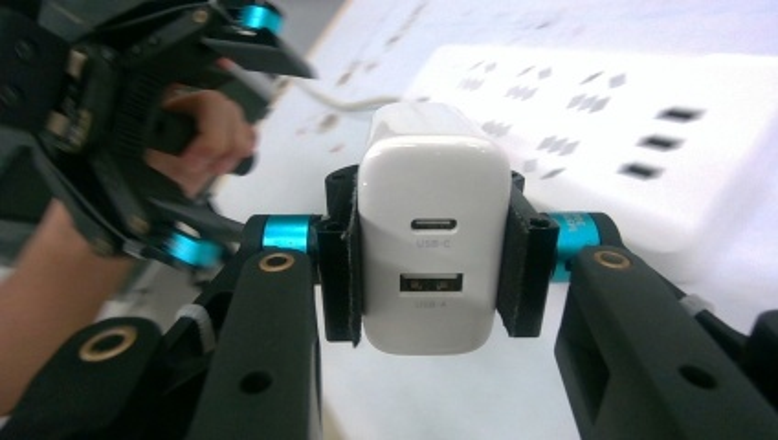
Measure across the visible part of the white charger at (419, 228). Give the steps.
True size ≈ 3.1 cm
Endpoints: (362, 228), (503, 228)
Size in pixels = 503 − 362 = 141 px
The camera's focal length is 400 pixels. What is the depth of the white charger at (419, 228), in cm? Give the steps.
Distance = focal length × true size ÷ size in pixels = 400 × 3.1 ÷ 141 = 8.8 cm
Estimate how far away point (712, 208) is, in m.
0.137
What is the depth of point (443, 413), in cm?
19.7
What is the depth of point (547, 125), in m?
0.200
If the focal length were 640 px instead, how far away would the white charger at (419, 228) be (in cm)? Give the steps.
Distance = focal length × true size ÷ size in pixels = 640 × 3.1 ÷ 141 = 14.1 cm
